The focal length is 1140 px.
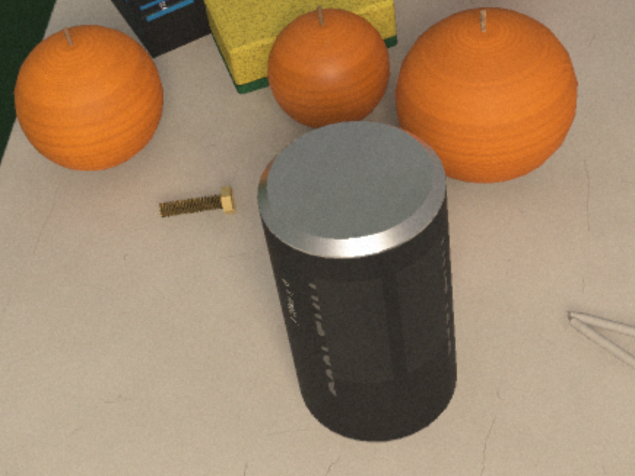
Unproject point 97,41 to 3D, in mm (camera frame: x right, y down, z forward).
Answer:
(-109, -98, 558)

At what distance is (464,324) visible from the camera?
50.1cm

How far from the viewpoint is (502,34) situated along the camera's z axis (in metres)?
0.511

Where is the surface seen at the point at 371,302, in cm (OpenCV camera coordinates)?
(1.9, 2.2, 39.6)

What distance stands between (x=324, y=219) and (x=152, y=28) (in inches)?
11.69

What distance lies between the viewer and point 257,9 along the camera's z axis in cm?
62.3

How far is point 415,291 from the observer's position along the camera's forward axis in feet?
1.315

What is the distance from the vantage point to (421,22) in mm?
647

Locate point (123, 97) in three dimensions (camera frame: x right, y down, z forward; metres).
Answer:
(-0.095, -0.069, 0.553)

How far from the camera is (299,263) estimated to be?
38.9 cm

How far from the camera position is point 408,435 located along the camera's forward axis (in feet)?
1.513

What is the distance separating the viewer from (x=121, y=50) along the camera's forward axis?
559 mm

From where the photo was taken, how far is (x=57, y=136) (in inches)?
21.80
